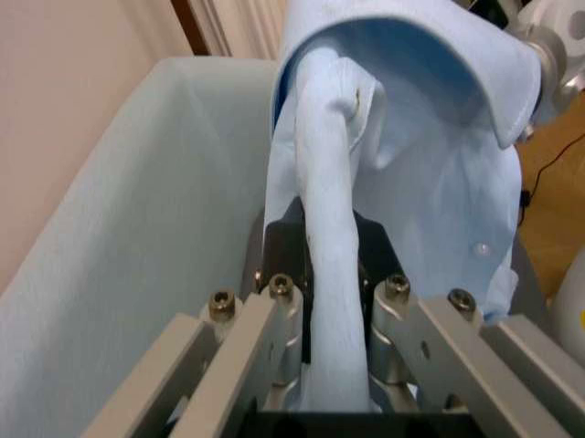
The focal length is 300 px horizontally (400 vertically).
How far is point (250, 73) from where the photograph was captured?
668 mm

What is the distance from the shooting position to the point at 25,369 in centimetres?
33.3

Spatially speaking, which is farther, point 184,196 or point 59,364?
point 184,196

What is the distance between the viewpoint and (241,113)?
69.1 cm

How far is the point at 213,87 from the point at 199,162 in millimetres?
133

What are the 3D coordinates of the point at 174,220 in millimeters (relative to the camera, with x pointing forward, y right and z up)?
(586, -227, 3)

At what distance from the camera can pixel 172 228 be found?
0.581 m

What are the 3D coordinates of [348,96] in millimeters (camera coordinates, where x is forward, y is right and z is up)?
(131, 27, 42)

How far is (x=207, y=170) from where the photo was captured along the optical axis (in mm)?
707

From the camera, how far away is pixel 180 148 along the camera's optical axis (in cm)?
62.8

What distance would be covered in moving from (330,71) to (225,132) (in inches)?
24.08

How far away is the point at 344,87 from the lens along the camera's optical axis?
0.132 m

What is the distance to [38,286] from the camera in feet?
1.233

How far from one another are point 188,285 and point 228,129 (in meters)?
0.290

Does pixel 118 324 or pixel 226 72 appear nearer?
pixel 118 324

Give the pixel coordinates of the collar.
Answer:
(448, 44)

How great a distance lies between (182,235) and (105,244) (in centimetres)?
16.5

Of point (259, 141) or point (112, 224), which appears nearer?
point (112, 224)

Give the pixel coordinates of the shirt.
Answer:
(329, 209)
